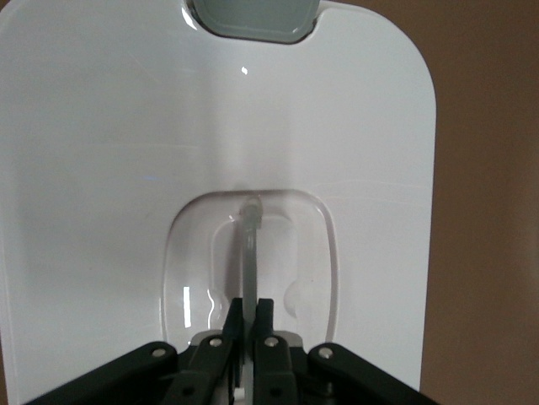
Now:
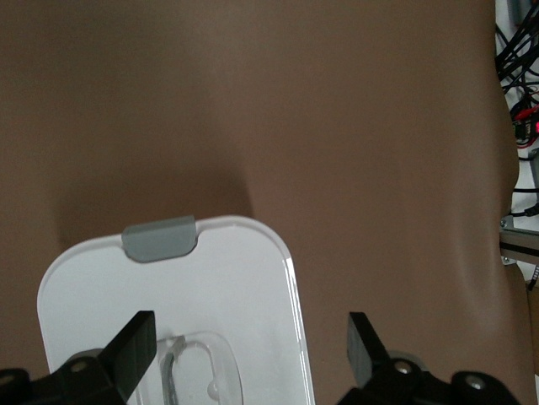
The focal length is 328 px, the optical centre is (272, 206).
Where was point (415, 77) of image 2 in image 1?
out of view
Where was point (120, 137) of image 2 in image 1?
out of view
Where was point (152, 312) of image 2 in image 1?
on the gripper
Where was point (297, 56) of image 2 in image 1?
out of view
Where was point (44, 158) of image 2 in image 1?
out of view
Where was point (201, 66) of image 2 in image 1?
out of view
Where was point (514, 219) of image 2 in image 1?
out of view
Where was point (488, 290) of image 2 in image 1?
out of view
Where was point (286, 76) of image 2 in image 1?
out of view
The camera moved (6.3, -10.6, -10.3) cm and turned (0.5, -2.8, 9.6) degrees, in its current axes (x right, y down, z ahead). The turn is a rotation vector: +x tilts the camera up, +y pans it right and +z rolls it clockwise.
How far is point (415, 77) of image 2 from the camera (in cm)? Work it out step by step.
Same point in image 1: out of view, so can't triangulate
Depth by eye: about 48.7 cm
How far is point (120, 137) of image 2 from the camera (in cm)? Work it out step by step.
Same point in image 1: out of view, so can't triangulate
Depth by eye: about 42.5 cm
